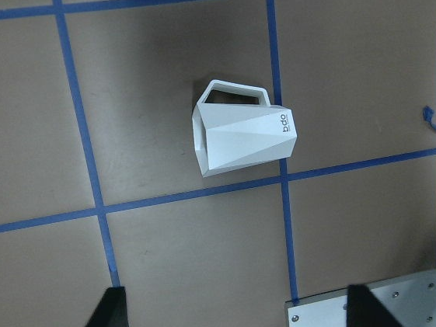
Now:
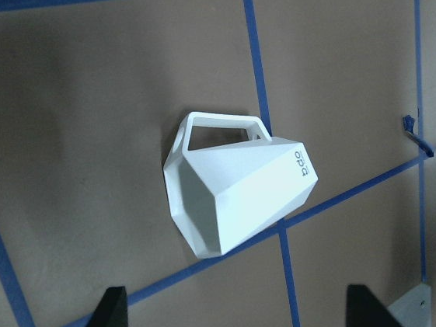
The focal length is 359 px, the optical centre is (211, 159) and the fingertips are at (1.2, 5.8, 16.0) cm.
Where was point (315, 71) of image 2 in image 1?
[328, 60]
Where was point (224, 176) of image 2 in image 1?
[218, 120]
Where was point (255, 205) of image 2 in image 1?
[237, 143]
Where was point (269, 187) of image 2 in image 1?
[251, 133]
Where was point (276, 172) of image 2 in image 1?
[260, 125]
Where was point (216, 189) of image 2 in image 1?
[208, 126]
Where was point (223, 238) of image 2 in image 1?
[210, 160]
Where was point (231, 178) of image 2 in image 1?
[222, 121]
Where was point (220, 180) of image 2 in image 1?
[214, 121]
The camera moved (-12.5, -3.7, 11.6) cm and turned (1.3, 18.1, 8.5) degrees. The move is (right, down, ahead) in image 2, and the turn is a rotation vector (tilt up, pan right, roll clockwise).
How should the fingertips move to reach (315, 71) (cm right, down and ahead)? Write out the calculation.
Same point in image 1: (328, 60)
Lens distortion: small
With the camera's turn undone = (328, 60) rotated by (-1.3, -18.1, -8.5) degrees = (196, 66)
Disparity in x = 196 - 315 = -119 px
Pixels from centre = 196 - 211 = -15 px
Depth = (focal length * move right - pixels from centre * move ahead) / disparity = (359 * (-12.5) - (-15) * 11.6) / (-119) = (-4487.5 - (-174)) / (-119) = -4313.5 / (-119) = 36.2 cm
Right of the camera = (x - centre x) * depth / focal length = (315 - 211) * 36.2 / 359 = 10.5 cm
Down from the camera = (y - centre y) * depth / focal length = (71 - 159) * 36.2 / 359 = -8.9 cm
Offset = (right, down, depth) - fingertips = (10.5, -8.9, 36.2) - (1.2, 5.8, 16.0) = (9.3, -14.7, 20.2) cm
Between the fingers? no
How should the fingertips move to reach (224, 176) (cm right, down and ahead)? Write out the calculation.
Same point in image 1: (218, 120)
Lens distortion: small
With the camera's turn undone = (218, 120) rotated by (-1.3, -18.1, -8.5) degrees = (96, 135)
Disparity in x = 96 - 224 = -128 px
Pixels from centre = 96 - 211 = -115 px
Depth = (focal length * move right - pixels from centre * move ahead) / disparity = (359 * (-12.5) - (-115) * 11.6) / (-128) = (-4487.5 - (-1334)) / (-128) = -3153.5 / (-128) = 24.6 cm
Right of the camera = (x - centre x) * depth / focal length = (224 - 211) * 24.6 / 359 = 0.9 cm
Down from the camera = (y - centre y) * depth / focal length = (176 - 159) * 24.6 / 359 = 1.2 cm
Offset = (right, down, depth) - fingertips = (0.9, 1.2, 24.6) - (1.2, 5.8, 16.0) = (-0.3, -4.6, 8.6) cm
Between the fingers? no
